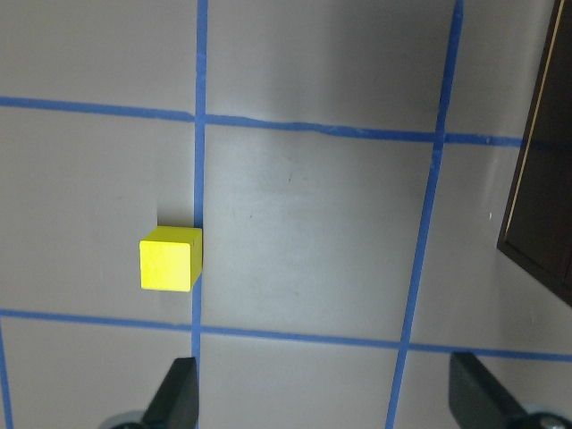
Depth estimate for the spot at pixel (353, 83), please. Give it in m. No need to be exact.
Around 0.41 m

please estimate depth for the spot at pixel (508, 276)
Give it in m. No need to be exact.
Around 0.46 m

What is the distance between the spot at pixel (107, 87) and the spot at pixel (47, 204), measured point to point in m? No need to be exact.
Around 0.14 m

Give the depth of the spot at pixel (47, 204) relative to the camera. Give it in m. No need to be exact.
Around 0.45 m

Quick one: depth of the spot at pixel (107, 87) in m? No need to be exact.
Around 0.41 m

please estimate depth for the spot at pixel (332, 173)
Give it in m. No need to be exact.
Around 0.43 m

